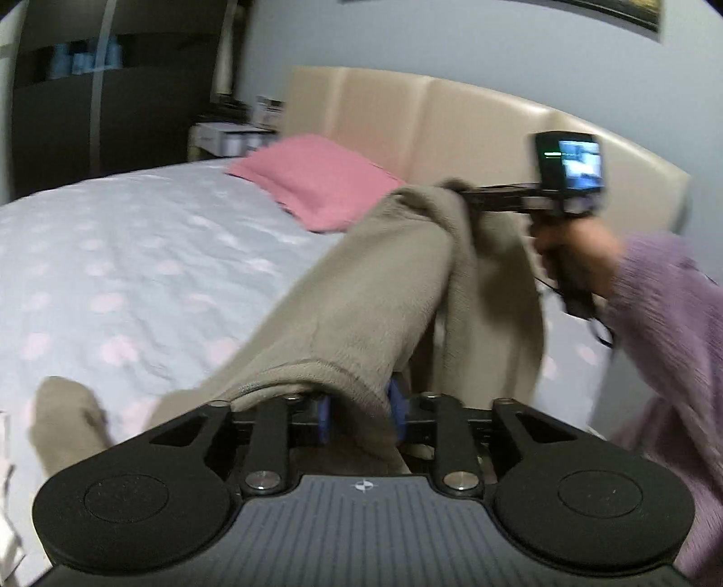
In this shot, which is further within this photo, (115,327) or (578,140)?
(115,327)

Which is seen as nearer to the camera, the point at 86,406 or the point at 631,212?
the point at 86,406

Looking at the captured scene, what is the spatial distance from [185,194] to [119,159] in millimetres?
1331

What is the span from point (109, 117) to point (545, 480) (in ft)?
8.101

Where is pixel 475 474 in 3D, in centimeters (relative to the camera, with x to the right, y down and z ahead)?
(2.3, 3.7, 6.2)

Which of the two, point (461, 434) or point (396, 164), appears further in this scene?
point (396, 164)

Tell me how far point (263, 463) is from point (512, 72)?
1271 millimetres

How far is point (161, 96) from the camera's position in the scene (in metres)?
1.622

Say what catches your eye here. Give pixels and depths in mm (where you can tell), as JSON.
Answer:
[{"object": "beige fleece garment", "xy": [362, 289]}, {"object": "dotted bedsheet", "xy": [113, 253], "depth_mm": 610}]

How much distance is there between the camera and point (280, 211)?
0.982 meters

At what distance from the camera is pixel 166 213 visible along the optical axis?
83.2cm

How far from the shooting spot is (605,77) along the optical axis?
66.6 cm

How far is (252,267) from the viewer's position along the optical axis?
0.679 m

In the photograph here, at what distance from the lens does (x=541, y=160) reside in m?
0.271

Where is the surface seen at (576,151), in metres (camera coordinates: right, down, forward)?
(0.204, -0.143, 0.256)

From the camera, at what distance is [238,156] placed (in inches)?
63.66

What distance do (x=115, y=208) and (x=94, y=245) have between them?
0.258 metres

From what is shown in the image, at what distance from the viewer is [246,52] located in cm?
184.6
